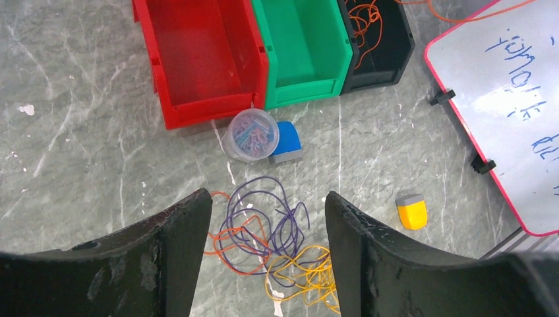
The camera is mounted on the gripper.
Q1. If you push the black bin at column 379, row 72 toward the centre of the photo, on which side of it are you, left or right?
A1. right

Q2. Would the centre of the photo get closer to the black bin at column 379, row 72 if the black bin at column 379, row 72 were nudged slightly rightward?
A2. no

